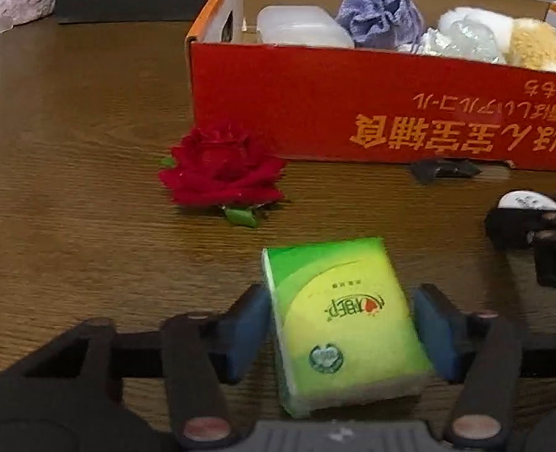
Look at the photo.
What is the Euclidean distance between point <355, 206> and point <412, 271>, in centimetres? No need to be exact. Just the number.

5

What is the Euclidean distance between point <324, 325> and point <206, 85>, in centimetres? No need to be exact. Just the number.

14

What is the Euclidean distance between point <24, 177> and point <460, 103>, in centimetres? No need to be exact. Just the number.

25

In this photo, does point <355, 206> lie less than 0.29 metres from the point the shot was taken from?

yes

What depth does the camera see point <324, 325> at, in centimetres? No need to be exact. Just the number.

14

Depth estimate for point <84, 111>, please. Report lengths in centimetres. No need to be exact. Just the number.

30

